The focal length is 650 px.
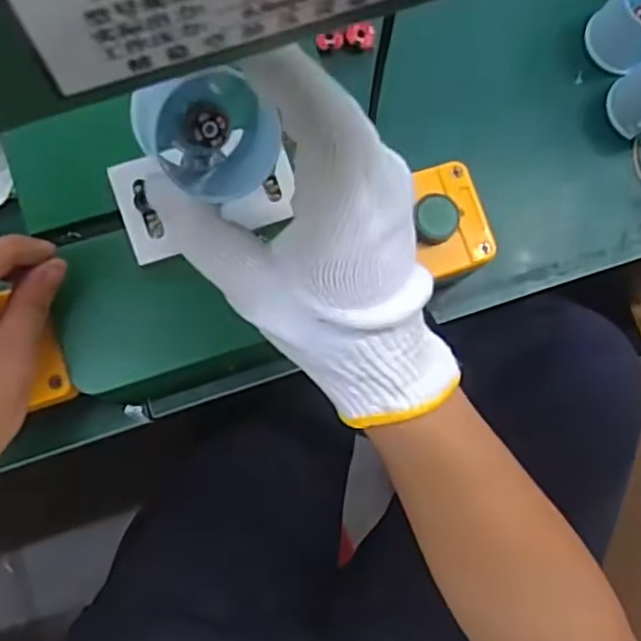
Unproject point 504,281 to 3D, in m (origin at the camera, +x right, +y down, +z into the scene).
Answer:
(0.130, -0.027, 0.459)

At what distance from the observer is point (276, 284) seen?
27.0 cm

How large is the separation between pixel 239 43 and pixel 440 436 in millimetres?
229

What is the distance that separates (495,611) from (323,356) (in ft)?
0.645

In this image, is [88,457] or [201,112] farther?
[88,457]

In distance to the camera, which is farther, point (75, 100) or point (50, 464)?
point (50, 464)

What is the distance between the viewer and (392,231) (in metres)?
0.261

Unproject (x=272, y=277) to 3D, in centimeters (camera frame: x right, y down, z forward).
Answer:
(-2.0, -1.8, 27.0)

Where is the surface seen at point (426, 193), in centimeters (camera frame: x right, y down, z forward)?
(6.4, -7.7, 39.5)

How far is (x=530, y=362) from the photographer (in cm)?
45.9

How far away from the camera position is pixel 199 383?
42.5 centimetres

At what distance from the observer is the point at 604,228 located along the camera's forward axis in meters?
0.474

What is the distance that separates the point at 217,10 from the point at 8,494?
1.179 m

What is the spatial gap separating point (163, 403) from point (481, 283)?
0.232 metres

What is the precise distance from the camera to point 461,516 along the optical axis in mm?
331

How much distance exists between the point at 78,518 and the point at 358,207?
42.34 inches

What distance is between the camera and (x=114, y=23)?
110mm

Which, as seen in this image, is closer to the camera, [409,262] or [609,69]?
[409,262]

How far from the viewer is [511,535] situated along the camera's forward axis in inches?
13.28

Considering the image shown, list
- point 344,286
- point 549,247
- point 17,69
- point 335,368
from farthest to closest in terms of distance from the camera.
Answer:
point 549,247 → point 335,368 → point 344,286 → point 17,69

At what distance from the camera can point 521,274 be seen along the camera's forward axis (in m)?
0.460

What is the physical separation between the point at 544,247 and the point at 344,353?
0.248 metres

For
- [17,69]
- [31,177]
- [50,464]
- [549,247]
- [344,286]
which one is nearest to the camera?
[17,69]
